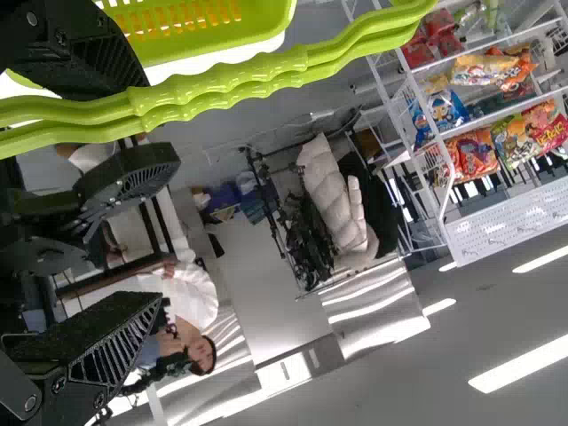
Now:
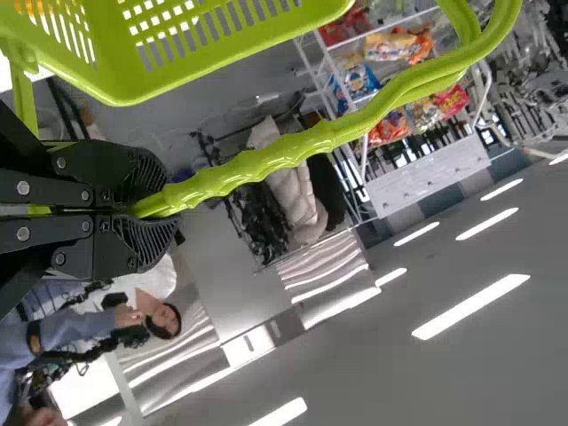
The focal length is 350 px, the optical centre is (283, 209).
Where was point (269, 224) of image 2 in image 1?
[315, 248]
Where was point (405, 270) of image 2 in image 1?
[454, 301]
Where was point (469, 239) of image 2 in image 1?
[530, 273]
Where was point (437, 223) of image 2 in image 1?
hidden
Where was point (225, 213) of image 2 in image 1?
[269, 232]
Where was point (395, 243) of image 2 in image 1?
[440, 268]
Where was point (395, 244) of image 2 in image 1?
[440, 269]
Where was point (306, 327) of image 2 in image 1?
[347, 358]
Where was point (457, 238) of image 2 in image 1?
[515, 270]
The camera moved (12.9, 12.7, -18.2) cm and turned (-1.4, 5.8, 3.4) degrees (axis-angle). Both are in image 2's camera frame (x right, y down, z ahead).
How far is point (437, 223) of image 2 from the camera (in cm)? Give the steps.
In image 1: hidden, so can't triangulate
Estimated depth ≈ 805.4 cm
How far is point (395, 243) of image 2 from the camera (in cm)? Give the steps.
In image 1: (440, 268)
Lens distortion: small
Corrected for the turn = (440, 268) rotated by (1.4, -5.8, -3.4) degrees = (402, 249)
Parallax in x = 402 − 395 = 7 px, too small to triangulate
Estimated depth ≈ 818.2 cm
